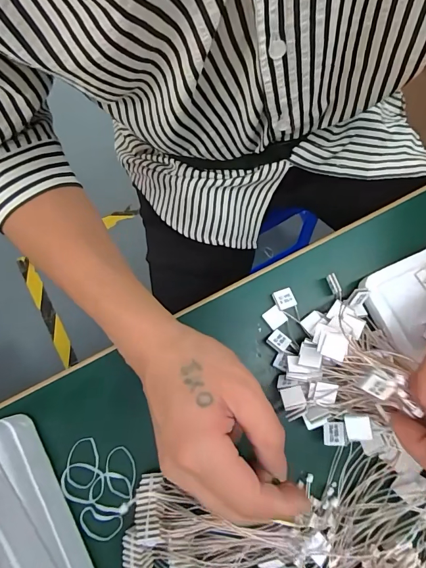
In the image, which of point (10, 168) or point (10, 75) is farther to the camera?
point (10, 168)

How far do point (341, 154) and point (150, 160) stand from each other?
243 mm

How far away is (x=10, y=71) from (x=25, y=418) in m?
0.240

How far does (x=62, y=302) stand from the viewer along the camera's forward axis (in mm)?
1023

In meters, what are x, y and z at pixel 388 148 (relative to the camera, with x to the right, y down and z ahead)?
(0.233, -0.180, 0.490)

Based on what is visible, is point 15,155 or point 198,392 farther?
point 15,155

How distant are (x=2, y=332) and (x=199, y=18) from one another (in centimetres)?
133.3

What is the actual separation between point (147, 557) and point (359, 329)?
0.707ft

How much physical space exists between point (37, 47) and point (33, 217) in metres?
0.131

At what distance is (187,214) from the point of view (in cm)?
47.6

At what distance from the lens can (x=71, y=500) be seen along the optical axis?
0.893 ft

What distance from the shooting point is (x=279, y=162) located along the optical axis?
0.445 m

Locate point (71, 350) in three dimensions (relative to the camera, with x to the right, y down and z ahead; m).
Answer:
(-0.390, 0.184, 1.015)

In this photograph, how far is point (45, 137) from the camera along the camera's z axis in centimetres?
31.4

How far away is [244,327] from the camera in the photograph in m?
0.302

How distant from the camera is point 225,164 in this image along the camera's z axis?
17.19 inches

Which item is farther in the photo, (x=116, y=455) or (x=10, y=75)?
(x=116, y=455)

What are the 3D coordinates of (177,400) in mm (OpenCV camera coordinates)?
(-21, 69, 219)

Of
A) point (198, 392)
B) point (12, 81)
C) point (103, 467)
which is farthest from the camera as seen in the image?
point (103, 467)

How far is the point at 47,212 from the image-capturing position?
29.7 centimetres

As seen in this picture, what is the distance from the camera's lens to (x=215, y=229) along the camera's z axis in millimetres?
479

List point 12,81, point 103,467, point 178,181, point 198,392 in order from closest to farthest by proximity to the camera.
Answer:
point 198,392
point 12,81
point 103,467
point 178,181

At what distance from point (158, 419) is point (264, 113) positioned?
0.854ft
